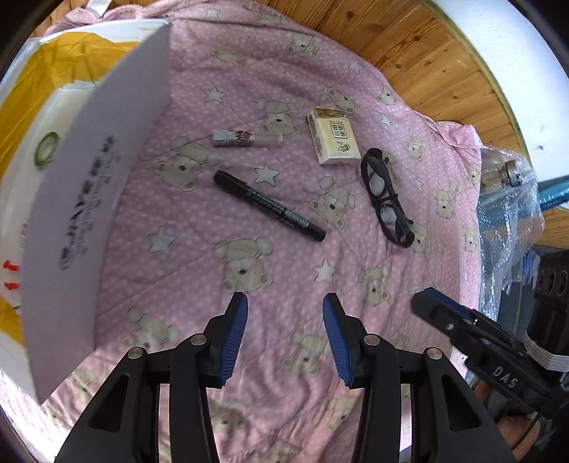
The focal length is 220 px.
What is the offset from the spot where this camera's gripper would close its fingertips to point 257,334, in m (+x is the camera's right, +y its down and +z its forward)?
(-0.028, 0.062, 0.083)

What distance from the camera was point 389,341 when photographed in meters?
0.278

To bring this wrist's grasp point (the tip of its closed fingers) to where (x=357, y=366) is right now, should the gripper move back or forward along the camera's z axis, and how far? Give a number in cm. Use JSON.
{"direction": "back", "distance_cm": 6.4}

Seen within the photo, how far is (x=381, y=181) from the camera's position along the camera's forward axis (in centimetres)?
29.7

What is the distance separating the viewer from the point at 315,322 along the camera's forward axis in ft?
0.782

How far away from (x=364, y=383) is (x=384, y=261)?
0.819 ft

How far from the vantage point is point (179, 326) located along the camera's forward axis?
18.7cm

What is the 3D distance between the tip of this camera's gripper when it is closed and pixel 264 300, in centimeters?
9.6

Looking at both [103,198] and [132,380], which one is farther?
[103,198]

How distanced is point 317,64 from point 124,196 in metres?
0.326

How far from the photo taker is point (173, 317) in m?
0.186

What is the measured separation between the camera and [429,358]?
61 millimetres

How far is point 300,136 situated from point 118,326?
30.3 cm

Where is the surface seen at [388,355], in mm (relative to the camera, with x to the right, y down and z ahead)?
(38, 42, 66)

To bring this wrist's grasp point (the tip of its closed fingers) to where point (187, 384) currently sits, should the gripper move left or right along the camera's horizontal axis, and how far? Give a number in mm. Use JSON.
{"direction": "left", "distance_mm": 30}

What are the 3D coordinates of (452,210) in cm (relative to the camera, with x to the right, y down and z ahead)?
(36.2, -6.7, 36.5)

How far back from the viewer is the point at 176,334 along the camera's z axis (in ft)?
0.606

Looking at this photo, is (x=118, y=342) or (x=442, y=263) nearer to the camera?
(x=118, y=342)

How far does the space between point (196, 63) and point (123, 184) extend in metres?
0.190

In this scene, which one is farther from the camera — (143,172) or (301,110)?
(301,110)

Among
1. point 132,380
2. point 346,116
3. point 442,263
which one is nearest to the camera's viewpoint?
point 132,380

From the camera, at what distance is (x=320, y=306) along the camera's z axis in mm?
241

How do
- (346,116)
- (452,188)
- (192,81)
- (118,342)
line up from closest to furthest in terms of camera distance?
1. (118,342)
2. (192,81)
3. (346,116)
4. (452,188)

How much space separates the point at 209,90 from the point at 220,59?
0.188 feet

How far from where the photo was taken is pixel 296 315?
0.230 meters

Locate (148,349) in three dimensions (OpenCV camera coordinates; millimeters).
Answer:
(-140, 110, 172)

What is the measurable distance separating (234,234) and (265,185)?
63 millimetres
